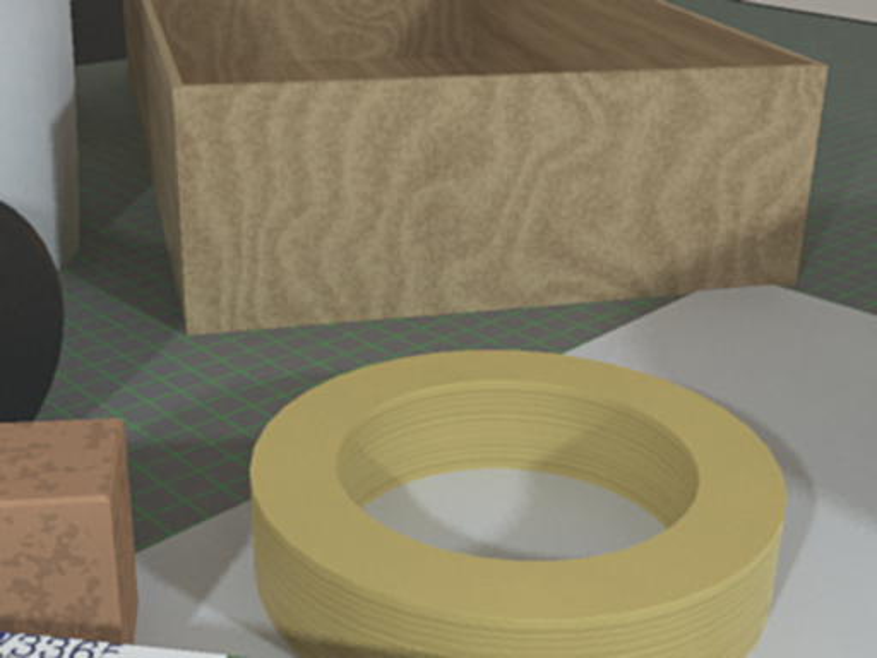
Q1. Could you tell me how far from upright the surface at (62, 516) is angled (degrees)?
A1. 0°

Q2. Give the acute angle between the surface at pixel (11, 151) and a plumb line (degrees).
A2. 3°

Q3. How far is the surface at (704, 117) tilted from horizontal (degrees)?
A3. 90°

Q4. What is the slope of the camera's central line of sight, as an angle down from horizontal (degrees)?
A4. 23°

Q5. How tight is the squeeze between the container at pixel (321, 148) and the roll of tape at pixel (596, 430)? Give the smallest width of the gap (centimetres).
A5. 8.0 cm

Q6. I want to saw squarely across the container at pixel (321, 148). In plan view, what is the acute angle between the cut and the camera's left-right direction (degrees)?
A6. 16°

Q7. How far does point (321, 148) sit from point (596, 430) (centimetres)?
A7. 12.6 cm

